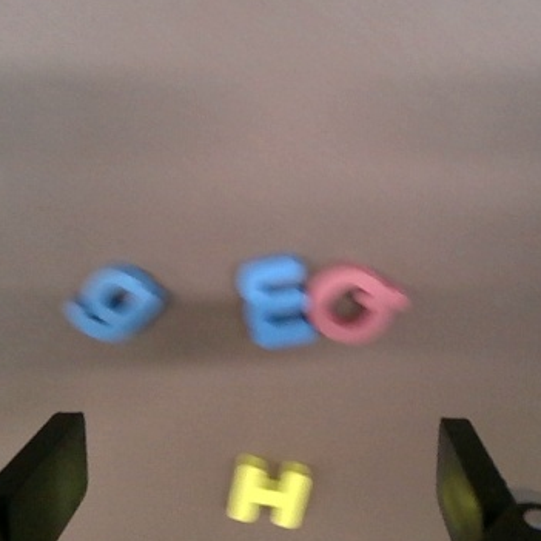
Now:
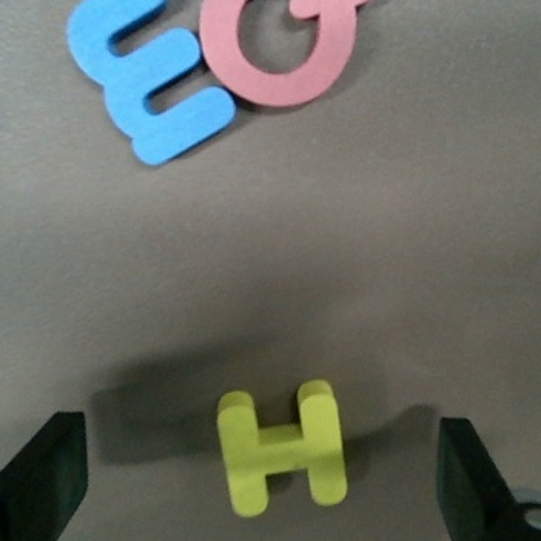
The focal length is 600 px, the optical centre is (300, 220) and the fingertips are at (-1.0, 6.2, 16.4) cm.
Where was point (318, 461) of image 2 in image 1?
[291, 507]
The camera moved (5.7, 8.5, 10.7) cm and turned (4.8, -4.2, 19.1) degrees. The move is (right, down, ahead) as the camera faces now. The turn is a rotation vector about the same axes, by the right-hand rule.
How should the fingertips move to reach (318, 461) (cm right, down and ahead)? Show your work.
Match in image 1: (291, 507)
Lens distortion: small
With the camera's turn undone = (291, 507) rotated by (-4.8, 4.2, -19.1) degrees = (443, 552)
Parallax in x = 443 - 318 = 125 px
Pixels from centre = 443 - 300 = 143 px
Depth = (focal length · move right - pixels from centre · move ahead) / parallax = (600 · 5.7 - 143 · 10.7) / 125 = (3420 - 1530.1) / 125 = 1889.9 / 125 = 15.1 cm
Right of the camera = (x - centre x) · depth / focal length = (318 - 300) · 15.1 / 600 = 0.5 cm
Down from the camera = (y - centre y) · depth / focal length = (461 - 220) · 15.1 / 600 = 6.1 cm
Offset = (right, down, depth) - fingertips = (0.5, 6.1, 15.1) - (-1.0, 6.2, 16.4) = (1.5, -0.1, -1.3) cm
Between the fingers? yes
